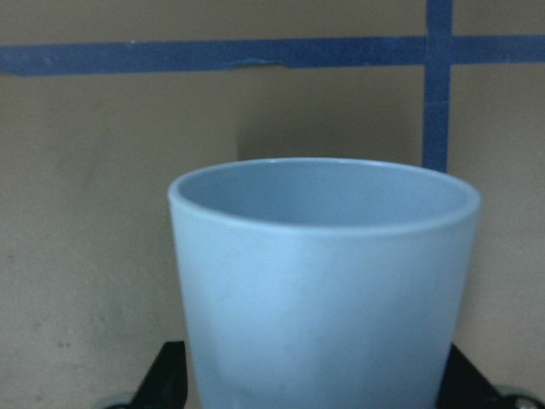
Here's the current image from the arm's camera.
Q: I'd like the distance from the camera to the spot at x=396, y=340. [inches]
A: ~3.8 in
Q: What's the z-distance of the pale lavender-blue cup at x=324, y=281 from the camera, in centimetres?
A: ~8.5 cm
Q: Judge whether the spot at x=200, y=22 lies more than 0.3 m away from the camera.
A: no
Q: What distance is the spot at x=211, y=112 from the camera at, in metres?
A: ~0.138 m
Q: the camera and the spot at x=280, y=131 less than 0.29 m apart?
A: yes
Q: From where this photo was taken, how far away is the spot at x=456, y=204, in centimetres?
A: ~14.7 cm
